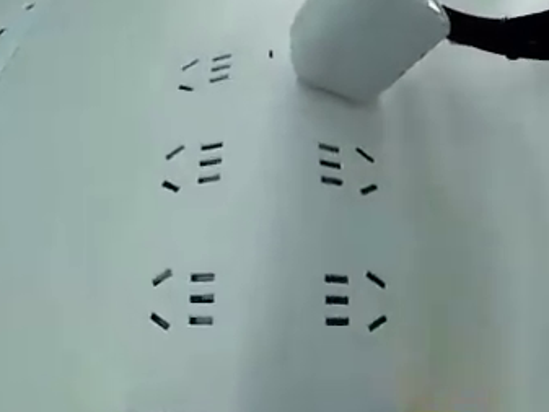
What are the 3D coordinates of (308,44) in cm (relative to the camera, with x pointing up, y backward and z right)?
(5.7, -11.1, 1.2)

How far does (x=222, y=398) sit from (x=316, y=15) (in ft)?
0.400

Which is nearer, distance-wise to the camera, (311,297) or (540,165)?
(311,297)

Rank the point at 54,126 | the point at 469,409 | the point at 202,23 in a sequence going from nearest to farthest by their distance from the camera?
the point at 469,409, the point at 54,126, the point at 202,23

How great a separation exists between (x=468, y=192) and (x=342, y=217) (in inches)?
3.26

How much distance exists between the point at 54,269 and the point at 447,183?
18.3cm

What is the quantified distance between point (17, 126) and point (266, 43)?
0.148m

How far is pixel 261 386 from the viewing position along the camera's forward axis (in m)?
0.086

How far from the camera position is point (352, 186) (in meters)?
0.115

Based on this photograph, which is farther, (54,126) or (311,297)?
(54,126)

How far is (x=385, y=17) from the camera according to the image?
0.090 meters

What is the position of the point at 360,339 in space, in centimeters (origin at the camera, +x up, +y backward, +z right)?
(-3.9, -9.6, 2.6)

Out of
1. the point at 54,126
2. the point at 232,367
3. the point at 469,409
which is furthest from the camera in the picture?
the point at 54,126

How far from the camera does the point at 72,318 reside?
0.394ft

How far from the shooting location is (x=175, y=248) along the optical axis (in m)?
0.105

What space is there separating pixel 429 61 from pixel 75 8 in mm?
252

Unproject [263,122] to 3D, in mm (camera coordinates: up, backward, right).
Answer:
(29, -120, -4)

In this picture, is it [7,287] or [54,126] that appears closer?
[7,287]

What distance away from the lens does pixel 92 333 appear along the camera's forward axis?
0.388ft

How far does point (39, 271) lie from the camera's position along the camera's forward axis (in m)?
0.127

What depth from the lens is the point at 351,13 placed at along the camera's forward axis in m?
0.093

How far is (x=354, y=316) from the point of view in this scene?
98mm

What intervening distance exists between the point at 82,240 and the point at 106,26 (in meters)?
0.151
